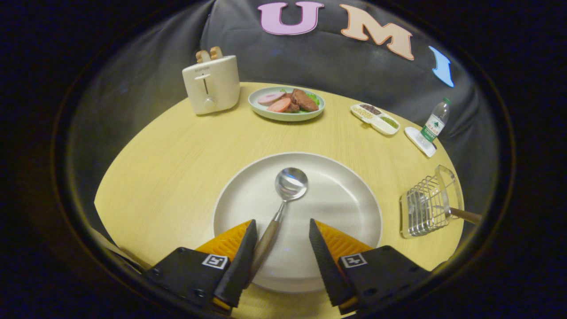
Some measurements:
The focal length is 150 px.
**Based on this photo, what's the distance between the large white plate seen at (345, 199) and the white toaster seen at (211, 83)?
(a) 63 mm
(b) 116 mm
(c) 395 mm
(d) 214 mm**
(c)

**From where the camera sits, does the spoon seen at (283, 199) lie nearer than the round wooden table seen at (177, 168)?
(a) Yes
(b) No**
(a)

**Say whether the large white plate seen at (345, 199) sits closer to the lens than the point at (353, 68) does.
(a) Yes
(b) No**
(a)

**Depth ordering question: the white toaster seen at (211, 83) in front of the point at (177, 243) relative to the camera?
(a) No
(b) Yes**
(a)

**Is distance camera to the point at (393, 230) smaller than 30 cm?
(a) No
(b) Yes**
(b)

